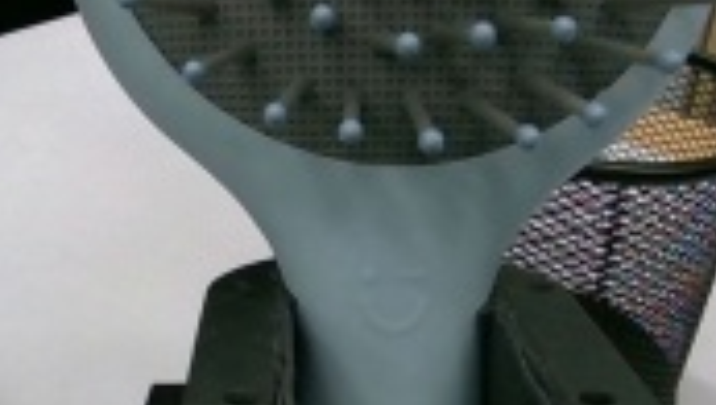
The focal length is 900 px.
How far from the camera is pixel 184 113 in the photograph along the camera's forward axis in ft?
0.29

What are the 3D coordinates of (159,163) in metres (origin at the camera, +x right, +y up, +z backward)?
(-0.090, 0.017, -0.405)

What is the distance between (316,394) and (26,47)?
488 millimetres

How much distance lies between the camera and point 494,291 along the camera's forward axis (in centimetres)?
9.6

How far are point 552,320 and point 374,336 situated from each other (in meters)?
0.02

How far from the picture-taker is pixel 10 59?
507mm

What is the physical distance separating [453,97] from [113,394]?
212 mm

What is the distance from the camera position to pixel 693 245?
226mm

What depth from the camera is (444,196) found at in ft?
0.29

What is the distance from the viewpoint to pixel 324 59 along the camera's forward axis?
0.289 feet

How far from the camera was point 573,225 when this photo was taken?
0.703 feet

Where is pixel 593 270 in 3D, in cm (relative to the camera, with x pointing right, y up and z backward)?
(5.7, -1.7, -22.1)

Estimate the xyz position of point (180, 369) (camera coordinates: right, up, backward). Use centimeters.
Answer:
(-5.7, -5.4, -28.2)

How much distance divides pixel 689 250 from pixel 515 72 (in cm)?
15.3

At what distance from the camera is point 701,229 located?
22.2 cm

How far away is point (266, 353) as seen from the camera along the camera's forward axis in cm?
8.0

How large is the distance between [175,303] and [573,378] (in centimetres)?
25.1
